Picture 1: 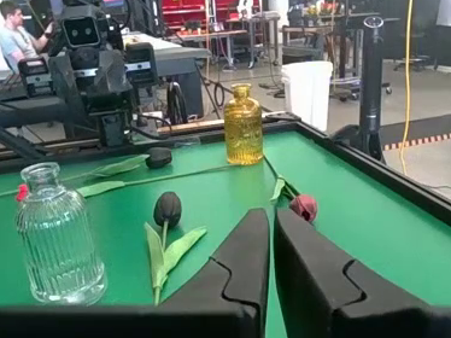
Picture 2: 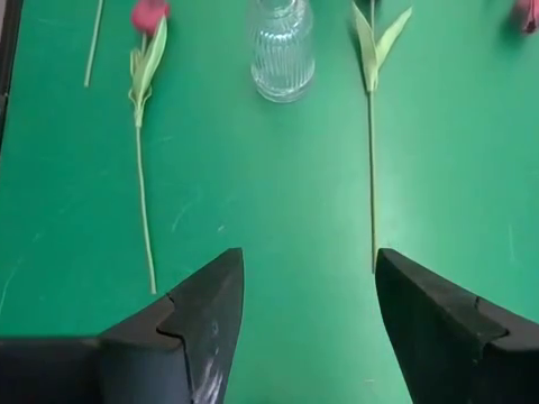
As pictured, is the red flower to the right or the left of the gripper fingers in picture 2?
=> Left
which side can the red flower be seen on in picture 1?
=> Right
